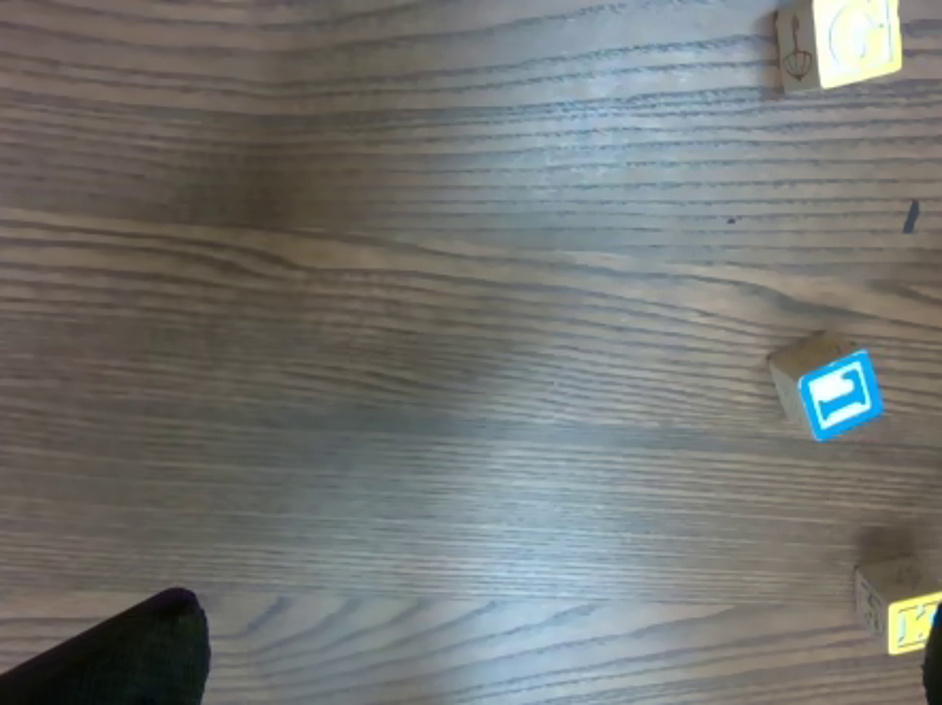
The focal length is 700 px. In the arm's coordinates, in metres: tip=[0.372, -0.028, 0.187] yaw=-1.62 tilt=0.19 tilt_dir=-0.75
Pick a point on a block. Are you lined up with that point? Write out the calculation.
Block: pixel (840, 43)
Spot straight below the gripper: (495, 321)
Offset right in the image ≈ 0.117 m
Offset up in the image ≈ 0.101 m
Image right, in the arm's axes = (cos(yaw), sin(yaw)) = (cos(-1.62), sin(-1.62)) = (-0.049, -0.999)
Image up, in the arm's axes = (-sin(yaw), cos(yaw)) = (0.999, -0.049)
Move = offset right × image right + offset up × image up = 0.117 × (-0.049, -0.999) + 0.101 × (0.999, -0.049) = (0.095, -0.122) m
Goal = tip + move = (0.372, -0.028) + (0.095, -0.122) = (0.467, -0.150) m
Length of the move = √(0.095² + (-0.122)²) = 0.155 m
Lined up (within 0.02 m)? 0.155 ≥ 0.02, so no
